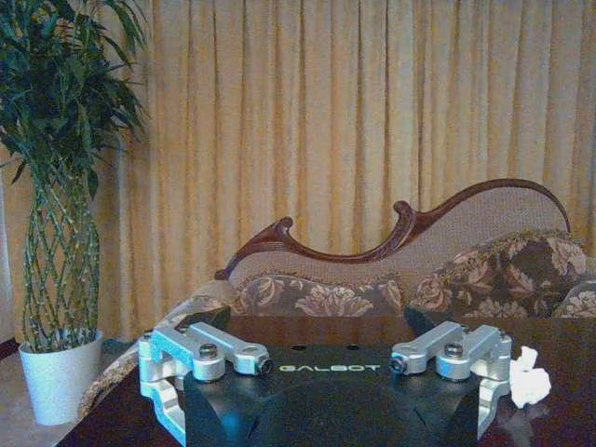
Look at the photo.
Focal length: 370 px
Query: Distance to pixel (x=349, y=157) exceeds distance to pixel (x=520, y=298) by how much?
Result: Approximately 0.80 meters.
Query: What's the camera depth reading for pixel (x=142, y=235)?
Result: Approximately 2.31 meters.
Query: need distance pixel (x=520, y=298) to pixel (x=142, y=235)
Result: Approximately 2.07 meters.
Query: Measure the straight-line distance from pixel (x=349, y=157) to pixel (x=255, y=153).
Result: Approximately 0.58 meters.
Query: Depth of pixel (x=256, y=169) from the viewer?
Result: Approximately 2.27 meters.
Query: Ranking pixel (x=547, y=307) and pixel (x=575, y=70) by distance from the camera, which comes out farther?
Result: Pixel (x=575, y=70).
Query: Between pixel (x=547, y=307) and pixel (x=256, y=169), how far is it?
Result: Approximately 1.64 meters.
